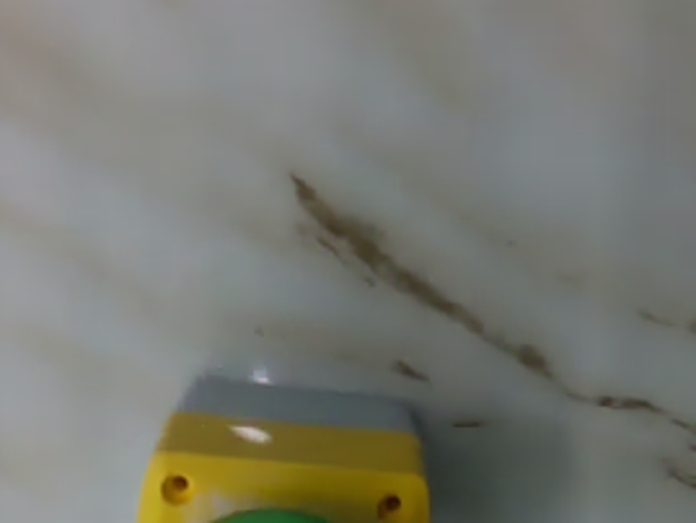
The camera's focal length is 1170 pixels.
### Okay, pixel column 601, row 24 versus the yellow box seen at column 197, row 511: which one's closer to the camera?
yellow box seen at column 197, row 511

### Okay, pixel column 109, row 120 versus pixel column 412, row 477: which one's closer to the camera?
pixel column 412, row 477

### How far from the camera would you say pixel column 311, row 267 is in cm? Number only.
34.1

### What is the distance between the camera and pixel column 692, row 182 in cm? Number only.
33.8

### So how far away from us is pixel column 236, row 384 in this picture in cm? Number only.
34.5

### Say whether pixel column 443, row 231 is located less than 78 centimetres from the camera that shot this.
yes

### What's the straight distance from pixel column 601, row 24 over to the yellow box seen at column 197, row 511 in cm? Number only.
17.3

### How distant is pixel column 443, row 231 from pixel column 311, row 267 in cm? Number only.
4.0

